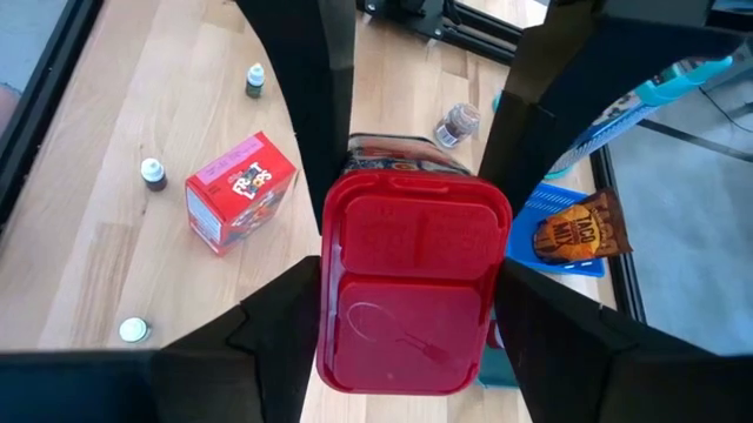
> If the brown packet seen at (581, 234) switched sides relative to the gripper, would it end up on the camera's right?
no
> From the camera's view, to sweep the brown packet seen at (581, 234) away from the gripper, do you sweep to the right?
yes
